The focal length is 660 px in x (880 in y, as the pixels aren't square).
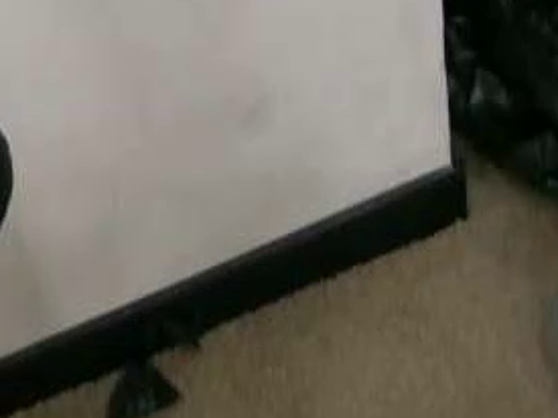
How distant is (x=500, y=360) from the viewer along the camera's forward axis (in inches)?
21.97

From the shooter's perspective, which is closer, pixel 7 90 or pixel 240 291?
pixel 7 90

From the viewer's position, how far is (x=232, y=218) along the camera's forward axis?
1.970ft

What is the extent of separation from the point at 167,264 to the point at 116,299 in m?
0.053

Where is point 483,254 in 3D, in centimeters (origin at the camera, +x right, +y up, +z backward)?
(18.5, -3.0, -63.1)

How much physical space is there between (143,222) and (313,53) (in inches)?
7.23

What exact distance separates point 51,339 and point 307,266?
24.3 cm

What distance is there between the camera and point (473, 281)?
0.613 meters

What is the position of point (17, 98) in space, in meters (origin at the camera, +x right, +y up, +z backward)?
(-0.206, 0.065, -0.497)

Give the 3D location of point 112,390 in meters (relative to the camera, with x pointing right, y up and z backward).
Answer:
(-0.158, -0.127, -0.618)

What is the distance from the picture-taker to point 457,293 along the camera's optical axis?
0.608 m

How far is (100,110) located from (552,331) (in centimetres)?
39.1

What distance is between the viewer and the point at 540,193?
0.661 meters

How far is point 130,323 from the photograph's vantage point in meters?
0.610

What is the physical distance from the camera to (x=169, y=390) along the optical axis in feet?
1.980

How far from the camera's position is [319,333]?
61.2 cm

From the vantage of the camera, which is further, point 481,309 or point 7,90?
point 481,309

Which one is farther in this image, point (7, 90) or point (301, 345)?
point (301, 345)

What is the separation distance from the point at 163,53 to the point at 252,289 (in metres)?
0.198

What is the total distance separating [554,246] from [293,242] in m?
0.233

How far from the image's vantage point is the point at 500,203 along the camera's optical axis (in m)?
0.664
